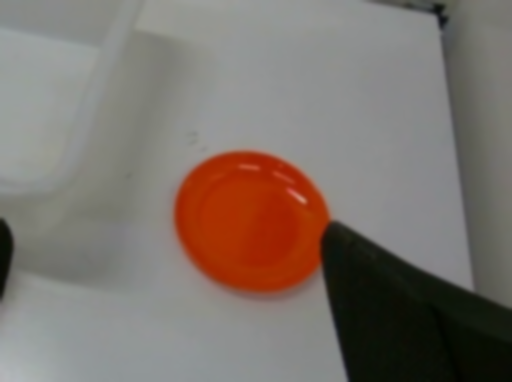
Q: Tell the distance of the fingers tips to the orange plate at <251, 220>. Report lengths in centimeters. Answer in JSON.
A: {"estimate_cm": 38.0}
